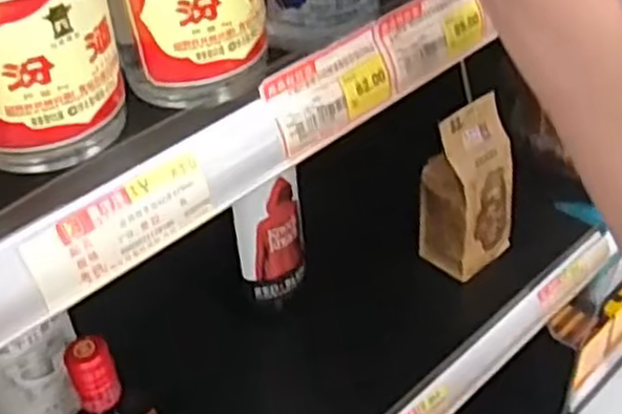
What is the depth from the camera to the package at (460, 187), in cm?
65.8
